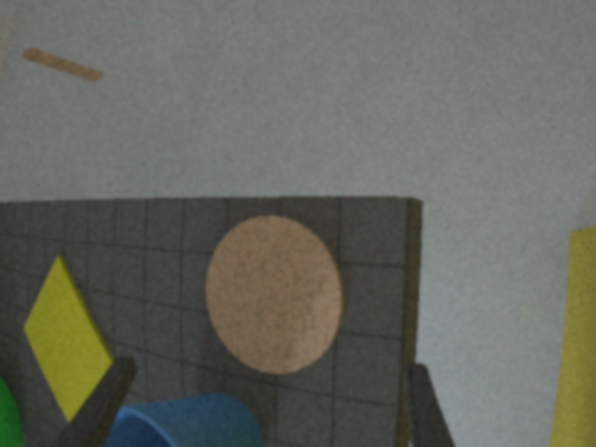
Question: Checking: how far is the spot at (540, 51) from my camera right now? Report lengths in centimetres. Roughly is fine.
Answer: I'd say 94 cm.

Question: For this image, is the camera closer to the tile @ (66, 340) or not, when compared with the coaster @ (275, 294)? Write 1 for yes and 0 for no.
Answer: 0

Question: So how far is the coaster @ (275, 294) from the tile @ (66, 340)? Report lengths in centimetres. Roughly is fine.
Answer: Just about 23 cm.

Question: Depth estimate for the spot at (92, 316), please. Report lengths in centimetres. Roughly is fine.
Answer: Somewhere near 33 cm.

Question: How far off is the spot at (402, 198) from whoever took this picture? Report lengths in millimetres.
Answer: The spot at (402, 198) sits about 219 mm away.

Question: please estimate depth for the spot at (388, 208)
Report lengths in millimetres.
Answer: Looks like 222 mm.

